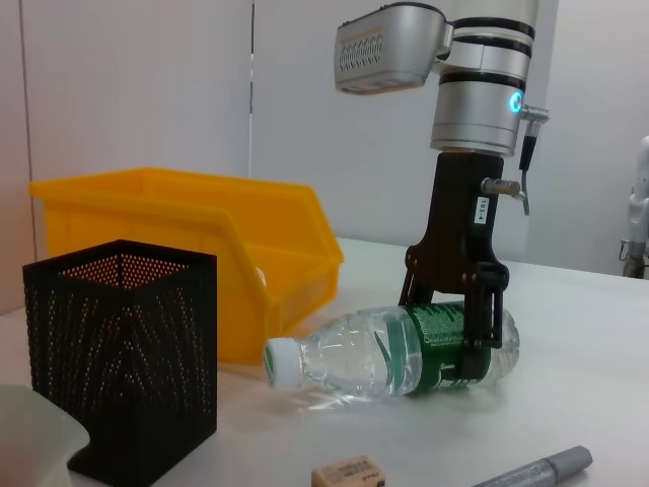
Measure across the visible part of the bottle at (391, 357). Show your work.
Real size ≈ 5.9 cm
Edges: (386, 308), (396, 395)
Size in pixels = √((396 - 386)² + (395 - 308)²) = 88 px
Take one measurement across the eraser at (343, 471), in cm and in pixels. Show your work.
Real size ≈ 3.5 cm
Edges: (313, 471), (380, 471)
Size in pixels = 380 - 313 = 67 px
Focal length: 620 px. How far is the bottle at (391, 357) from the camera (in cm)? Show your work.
Distance from the camera = focal length × real size / size in pixels = 620 × 5.9 / 88 = 41.6 cm
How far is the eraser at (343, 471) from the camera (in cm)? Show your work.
Distance from the camera = focal length × real size / size in pixels = 620 × 3.5 / 67 = 32.4 cm
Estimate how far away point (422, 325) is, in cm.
42.2
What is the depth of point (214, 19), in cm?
79.1
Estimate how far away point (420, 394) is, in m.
0.439
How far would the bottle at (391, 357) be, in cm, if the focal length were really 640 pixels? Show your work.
Distance from the camera = focal length × real size / size in pixels = 640 × 5.9 / 88 = 42.9 cm
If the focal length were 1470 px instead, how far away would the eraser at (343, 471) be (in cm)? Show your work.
Distance from the camera = focal length × real size / size in pixels = 1470 × 3.5 / 67 = 76.8 cm
